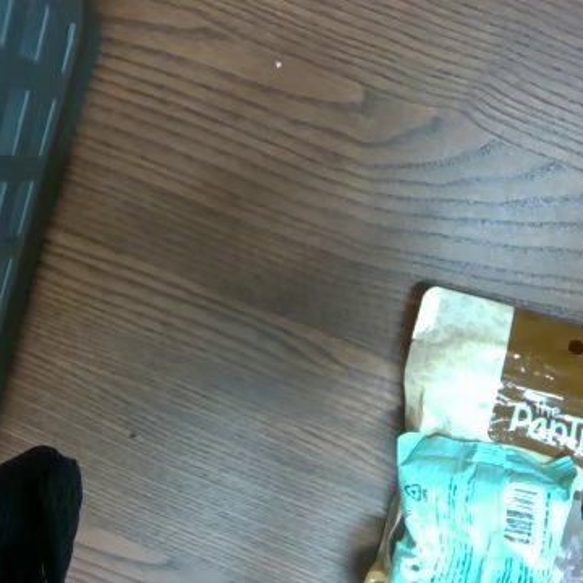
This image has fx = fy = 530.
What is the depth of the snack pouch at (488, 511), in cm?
23.7
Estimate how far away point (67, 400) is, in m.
0.294
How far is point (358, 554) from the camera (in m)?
0.299
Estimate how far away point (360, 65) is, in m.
0.254
